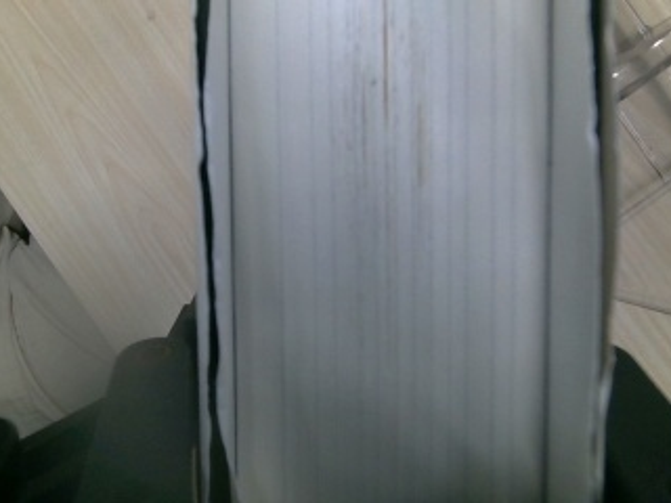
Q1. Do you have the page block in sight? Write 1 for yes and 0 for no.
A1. 1

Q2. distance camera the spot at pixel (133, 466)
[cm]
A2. 5.3

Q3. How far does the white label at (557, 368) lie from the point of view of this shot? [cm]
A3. Not in view

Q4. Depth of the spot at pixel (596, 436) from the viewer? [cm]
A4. 6.1

